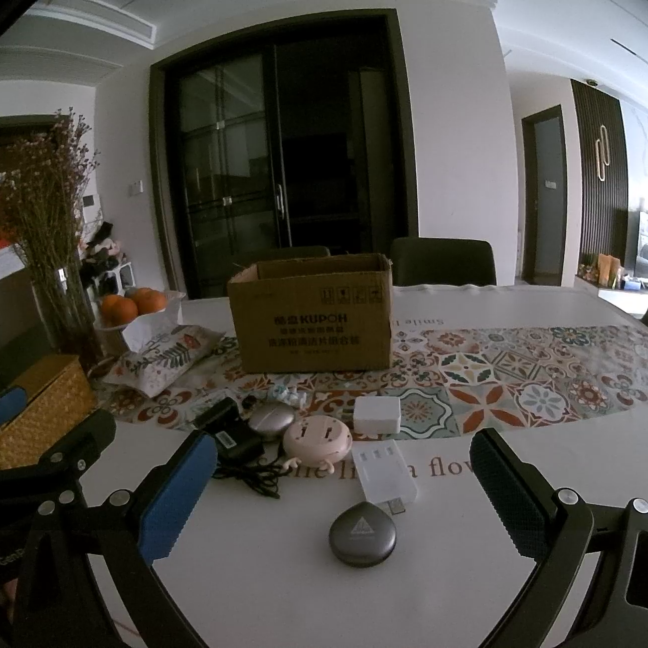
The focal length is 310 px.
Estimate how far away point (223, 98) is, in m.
1.312
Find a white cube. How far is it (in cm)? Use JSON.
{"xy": [378, 415], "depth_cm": 33.7}
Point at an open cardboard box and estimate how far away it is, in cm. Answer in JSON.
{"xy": [315, 319], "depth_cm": 41.8}
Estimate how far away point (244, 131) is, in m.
1.420
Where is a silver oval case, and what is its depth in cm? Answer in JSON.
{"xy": [270, 420], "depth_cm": 33.4}
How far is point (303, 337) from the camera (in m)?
0.432
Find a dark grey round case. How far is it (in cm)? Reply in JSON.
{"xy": [363, 534], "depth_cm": 20.2}
